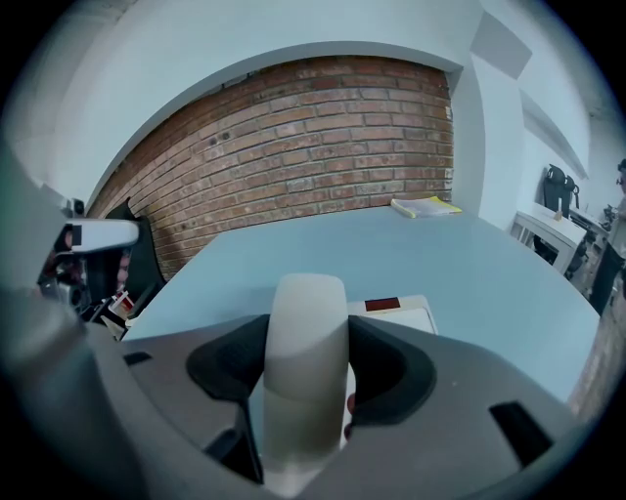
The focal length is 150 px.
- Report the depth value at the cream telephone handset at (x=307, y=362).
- Around 7.1 cm.
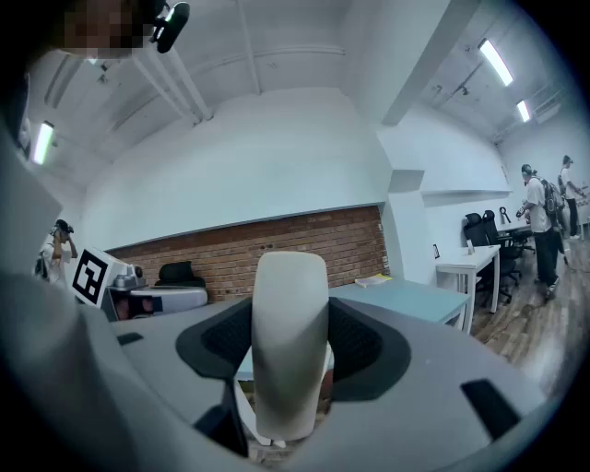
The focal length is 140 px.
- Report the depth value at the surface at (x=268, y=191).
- Around 112.0 cm.
